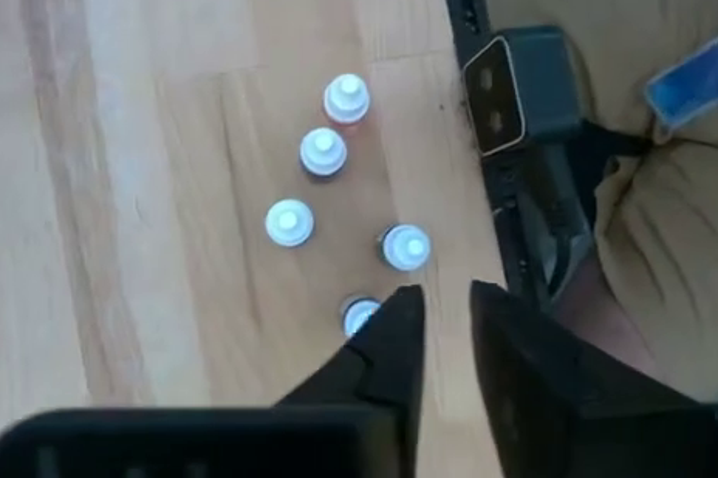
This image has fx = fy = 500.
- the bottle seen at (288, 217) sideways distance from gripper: Left by 1.9 inches
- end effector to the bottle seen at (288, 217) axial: 2.8 inches
